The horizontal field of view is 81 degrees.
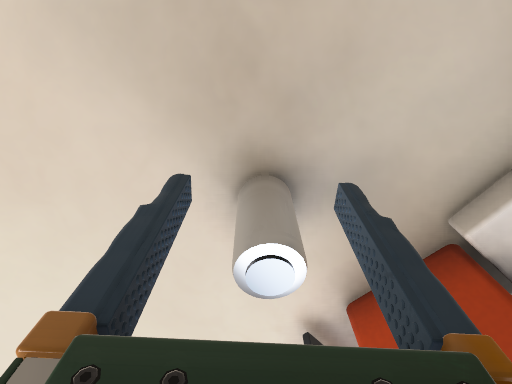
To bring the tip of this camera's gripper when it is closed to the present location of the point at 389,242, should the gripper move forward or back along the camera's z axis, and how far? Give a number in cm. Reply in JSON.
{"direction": "back", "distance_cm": 5.6}

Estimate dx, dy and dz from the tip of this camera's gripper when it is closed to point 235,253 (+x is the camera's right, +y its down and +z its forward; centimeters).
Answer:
(-1.6, 3.5, 0.3)

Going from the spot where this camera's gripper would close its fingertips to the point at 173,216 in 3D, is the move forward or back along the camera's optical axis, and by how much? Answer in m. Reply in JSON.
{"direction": "back", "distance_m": 0.037}

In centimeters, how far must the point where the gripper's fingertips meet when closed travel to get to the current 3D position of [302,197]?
8.6

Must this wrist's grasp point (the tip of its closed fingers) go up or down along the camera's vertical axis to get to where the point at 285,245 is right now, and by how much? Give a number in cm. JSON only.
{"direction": "down", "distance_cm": 2.9}

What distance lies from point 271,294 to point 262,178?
0.299 ft

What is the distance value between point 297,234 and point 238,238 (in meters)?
0.04

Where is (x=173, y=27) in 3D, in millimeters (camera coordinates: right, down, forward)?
(-54, -107, 194)

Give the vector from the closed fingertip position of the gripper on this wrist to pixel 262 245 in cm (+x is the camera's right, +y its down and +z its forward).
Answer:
(-0.1, 2.9, -0.7)

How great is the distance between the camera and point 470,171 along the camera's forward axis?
9.37 inches

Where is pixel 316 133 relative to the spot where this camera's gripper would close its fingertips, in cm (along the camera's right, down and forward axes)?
(4.1, -4.4, 5.6)

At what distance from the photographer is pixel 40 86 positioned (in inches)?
8.25

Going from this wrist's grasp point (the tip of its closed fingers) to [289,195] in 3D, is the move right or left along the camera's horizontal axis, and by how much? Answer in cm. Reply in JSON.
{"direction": "right", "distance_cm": 2.1}

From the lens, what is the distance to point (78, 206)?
250 mm

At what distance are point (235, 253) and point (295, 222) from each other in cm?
4.7

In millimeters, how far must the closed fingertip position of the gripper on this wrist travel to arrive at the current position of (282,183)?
69

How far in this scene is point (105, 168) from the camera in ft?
0.77

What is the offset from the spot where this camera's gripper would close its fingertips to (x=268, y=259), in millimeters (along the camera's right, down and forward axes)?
(2, 36, -7)

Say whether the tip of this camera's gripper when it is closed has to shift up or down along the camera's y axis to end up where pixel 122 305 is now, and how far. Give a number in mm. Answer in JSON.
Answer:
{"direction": "down", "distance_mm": 31}

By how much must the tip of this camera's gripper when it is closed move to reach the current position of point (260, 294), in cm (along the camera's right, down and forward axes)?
(-0.2, 5.9, 0.5)
